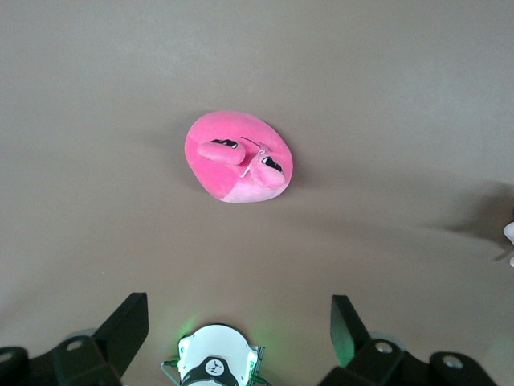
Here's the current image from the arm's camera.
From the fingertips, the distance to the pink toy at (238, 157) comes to 11 inches.
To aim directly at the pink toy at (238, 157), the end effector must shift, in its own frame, up.
